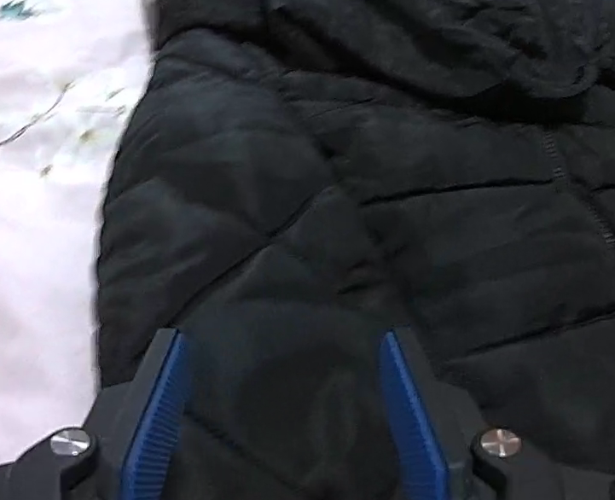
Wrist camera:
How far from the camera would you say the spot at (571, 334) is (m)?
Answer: About 0.221 m
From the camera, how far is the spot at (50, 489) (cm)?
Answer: About 6.4 cm
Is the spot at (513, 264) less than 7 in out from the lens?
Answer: No
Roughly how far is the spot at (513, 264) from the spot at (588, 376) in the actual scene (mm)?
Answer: About 66 mm
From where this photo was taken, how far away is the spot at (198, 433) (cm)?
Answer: About 16.2 cm
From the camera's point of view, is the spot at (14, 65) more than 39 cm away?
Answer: No
